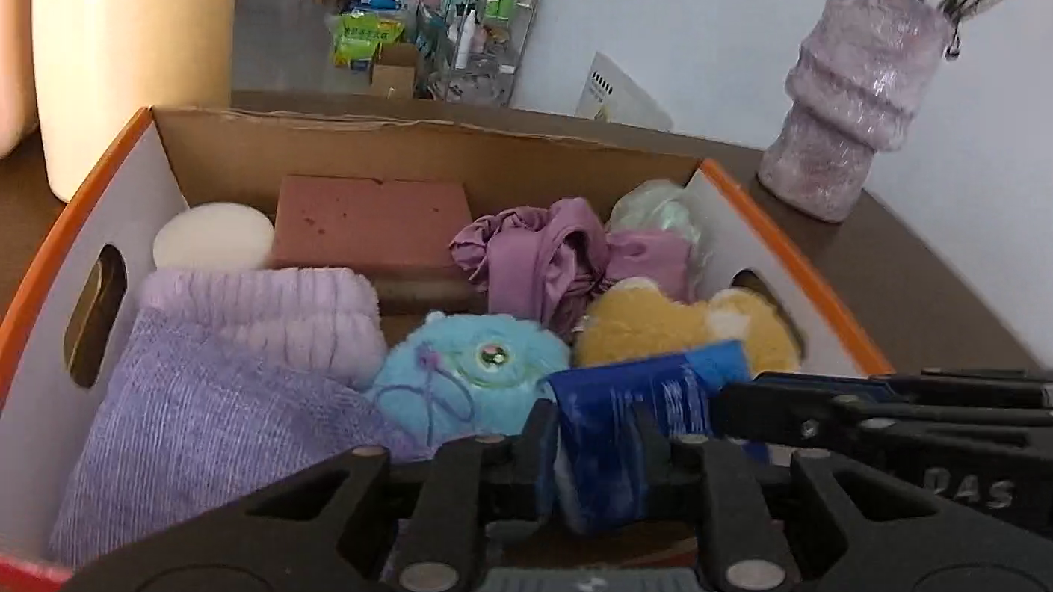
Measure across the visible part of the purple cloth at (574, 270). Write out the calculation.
Actual size ≈ 4.9 cm
Edge pixels: (561, 199), (582, 312)
Size in pixels = √((582 − 561)² + (312 − 199)²) = 115 px
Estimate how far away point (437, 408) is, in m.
0.179
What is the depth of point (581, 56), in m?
1.497
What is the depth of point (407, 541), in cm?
6.4
